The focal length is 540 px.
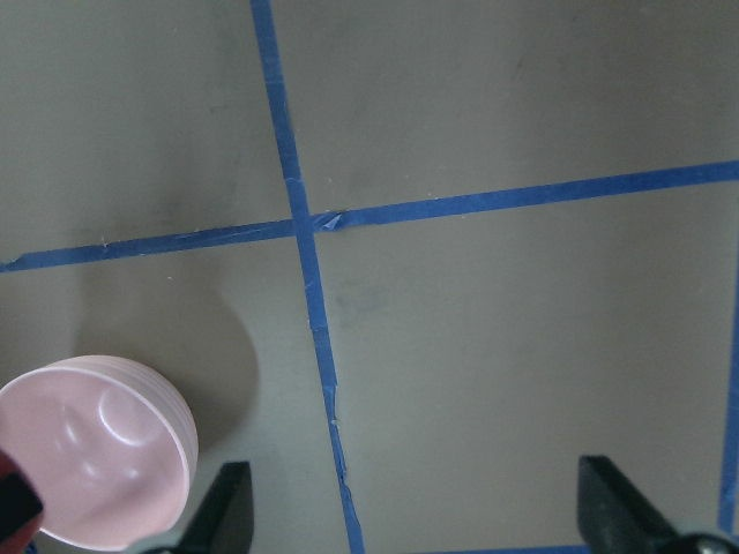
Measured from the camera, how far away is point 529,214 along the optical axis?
29.1 cm

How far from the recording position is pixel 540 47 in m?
0.27

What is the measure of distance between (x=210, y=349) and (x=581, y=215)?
23.0 cm

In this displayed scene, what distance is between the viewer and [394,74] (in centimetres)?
27.5

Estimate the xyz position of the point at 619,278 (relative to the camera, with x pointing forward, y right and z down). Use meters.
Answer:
(0.296, 0.137, 0.000)

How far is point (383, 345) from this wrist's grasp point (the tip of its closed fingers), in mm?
161

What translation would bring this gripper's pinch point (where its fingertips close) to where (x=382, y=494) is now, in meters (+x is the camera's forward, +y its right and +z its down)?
(0.192, -0.004, 0.084)

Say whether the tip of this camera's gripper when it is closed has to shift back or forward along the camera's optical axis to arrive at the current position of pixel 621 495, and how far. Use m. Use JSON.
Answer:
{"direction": "back", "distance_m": 0.038}

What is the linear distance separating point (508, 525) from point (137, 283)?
0.924ft

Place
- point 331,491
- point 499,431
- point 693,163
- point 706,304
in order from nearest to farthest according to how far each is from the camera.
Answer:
point 693,163 < point 706,304 < point 499,431 < point 331,491

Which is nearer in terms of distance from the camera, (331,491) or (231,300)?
(231,300)

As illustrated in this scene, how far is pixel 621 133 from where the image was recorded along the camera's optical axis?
27.5 centimetres

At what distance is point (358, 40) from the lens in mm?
272

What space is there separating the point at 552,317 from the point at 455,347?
0.189ft

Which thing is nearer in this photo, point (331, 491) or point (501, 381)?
point (501, 381)

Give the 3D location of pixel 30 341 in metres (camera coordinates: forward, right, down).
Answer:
(0.342, -0.218, 0.040)

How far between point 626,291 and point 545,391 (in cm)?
7.4

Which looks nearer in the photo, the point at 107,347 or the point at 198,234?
the point at 198,234

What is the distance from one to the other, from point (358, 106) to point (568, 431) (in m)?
0.23

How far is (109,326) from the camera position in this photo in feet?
1.09

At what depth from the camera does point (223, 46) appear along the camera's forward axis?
278 millimetres

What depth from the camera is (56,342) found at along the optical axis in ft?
1.12

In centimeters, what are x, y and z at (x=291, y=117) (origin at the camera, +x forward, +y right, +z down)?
(28.6, -4.2, -8.6)

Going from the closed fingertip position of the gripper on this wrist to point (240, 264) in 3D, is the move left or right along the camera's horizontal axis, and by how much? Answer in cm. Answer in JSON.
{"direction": "left", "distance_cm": 8.8}

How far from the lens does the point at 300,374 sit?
0.33m

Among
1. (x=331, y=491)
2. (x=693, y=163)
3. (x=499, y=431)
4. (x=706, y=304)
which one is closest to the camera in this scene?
(x=693, y=163)

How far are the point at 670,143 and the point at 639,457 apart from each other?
0.614 ft
